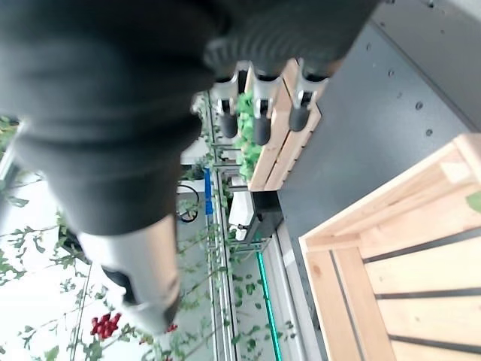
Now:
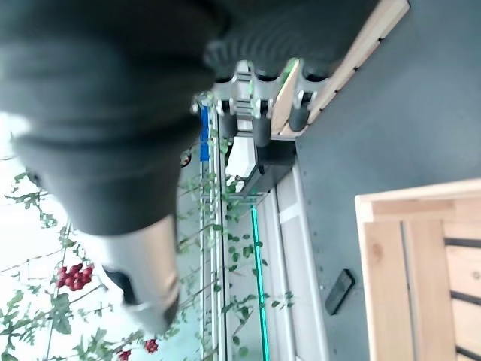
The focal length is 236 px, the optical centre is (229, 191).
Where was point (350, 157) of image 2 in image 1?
[309, 208]
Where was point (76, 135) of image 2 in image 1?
on the gripper
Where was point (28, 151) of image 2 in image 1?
on the gripper
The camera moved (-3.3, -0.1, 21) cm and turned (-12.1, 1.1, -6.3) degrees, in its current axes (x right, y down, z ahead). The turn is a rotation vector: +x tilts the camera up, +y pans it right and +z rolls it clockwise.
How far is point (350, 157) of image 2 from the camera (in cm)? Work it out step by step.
In image 1: (309, 208)
Lens distortion: small
With the camera's turn undone = (309, 208) rotated by (12.1, -1.1, 6.3) degrees = (305, 167)
Disparity in x = 305 - 350 = -45 px
Pixels from centre = 305 - 229 = 76 px
Depth = (focal length * move right - pixels from centre * move ahead) / disparity = (236 * (-3.3) - 76 * 21) / (-45) = (-778.8 - 1596) / (-45) = -2374.8 / (-45) = 52.8 cm
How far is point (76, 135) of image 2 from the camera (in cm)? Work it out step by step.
In image 1: it moves with the camera, so can't triangulate
Estimated depth ~ 6.0 cm
